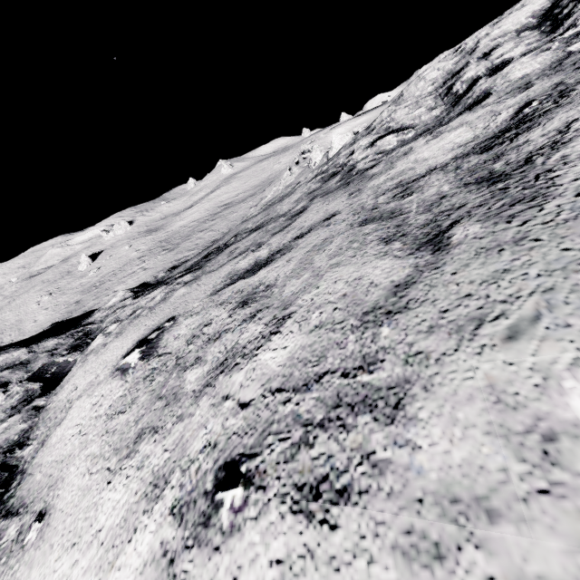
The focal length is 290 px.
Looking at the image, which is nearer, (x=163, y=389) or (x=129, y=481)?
(x=129, y=481)

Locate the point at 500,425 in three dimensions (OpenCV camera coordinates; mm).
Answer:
(712, 458, 980)

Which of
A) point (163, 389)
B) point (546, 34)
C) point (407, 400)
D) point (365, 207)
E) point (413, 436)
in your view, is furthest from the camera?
point (546, 34)

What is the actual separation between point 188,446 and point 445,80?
320 inches

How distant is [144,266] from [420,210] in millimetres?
44620

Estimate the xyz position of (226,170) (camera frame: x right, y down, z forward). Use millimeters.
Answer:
(-16647, -31051, 75562)

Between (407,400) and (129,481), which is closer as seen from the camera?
(407,400)

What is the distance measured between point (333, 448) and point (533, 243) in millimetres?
1380

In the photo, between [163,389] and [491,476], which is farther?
[163,389]

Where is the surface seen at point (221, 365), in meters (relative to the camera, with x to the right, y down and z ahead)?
(-0.54, 0.60, 2.29)

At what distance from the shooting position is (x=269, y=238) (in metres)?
4.65

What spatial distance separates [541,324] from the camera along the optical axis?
1.12 meters

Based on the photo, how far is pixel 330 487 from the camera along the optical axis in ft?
3.79

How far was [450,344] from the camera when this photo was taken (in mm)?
1276

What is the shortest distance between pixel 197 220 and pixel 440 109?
4886 centimetres

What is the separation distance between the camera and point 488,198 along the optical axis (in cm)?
202

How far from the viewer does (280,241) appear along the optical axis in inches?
162

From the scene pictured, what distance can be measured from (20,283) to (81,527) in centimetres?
10121

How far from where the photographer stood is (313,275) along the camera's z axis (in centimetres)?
254

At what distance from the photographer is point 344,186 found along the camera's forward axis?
4.79 meters

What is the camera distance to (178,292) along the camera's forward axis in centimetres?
478

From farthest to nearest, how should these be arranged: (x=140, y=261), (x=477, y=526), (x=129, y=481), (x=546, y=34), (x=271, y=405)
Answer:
(x=140, y=261)
(x=546, y=34)
(x=129, y=481)
(x=271, y=405)
(x=477, y=526)

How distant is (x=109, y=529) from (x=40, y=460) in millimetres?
1888
